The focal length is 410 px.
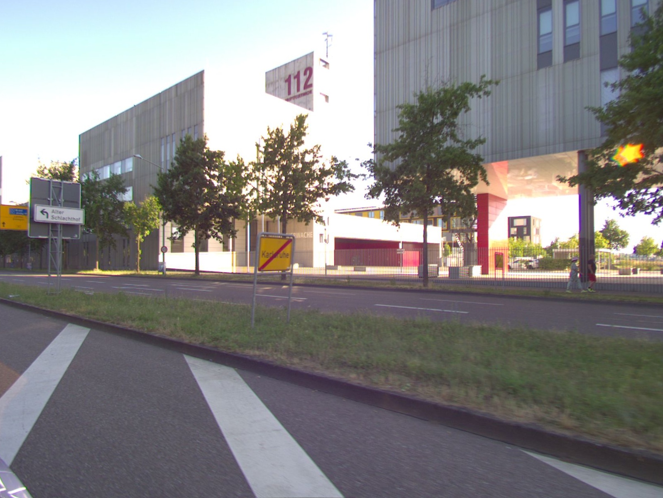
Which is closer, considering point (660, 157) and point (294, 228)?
point (660, 157)

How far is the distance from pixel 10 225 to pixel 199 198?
34.0m

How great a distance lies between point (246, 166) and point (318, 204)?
216 inches

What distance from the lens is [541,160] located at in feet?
81.2

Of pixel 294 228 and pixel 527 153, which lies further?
pixel 294 228

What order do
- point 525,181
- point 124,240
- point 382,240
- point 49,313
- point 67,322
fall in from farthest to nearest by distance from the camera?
point 382,240, point 124,240, point 525,181, point 49,313, point 67,322

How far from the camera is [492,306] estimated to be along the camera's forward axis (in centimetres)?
1336

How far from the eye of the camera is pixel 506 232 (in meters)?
40.8

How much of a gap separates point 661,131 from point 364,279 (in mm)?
19274

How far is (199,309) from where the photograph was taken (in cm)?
983

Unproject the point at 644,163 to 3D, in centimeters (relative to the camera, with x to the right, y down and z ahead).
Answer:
(1099, -291, 1514)

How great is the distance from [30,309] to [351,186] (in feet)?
61.2

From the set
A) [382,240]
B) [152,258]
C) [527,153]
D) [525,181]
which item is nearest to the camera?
[527,153]

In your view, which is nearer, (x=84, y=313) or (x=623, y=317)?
(x=84, y=313)

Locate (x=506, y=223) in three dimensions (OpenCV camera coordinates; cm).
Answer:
(1684, -236, 4085)

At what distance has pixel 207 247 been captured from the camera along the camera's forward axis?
55.4m

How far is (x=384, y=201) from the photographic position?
21.8 meters

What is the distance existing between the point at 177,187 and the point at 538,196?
106 ft

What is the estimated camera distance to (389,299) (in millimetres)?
15650

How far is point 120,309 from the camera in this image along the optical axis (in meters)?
9.85

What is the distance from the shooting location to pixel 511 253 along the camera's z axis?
79.8 ft

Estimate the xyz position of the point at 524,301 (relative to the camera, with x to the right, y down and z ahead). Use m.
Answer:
(6.99, 1.84, 15.44)

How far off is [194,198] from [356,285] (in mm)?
16689
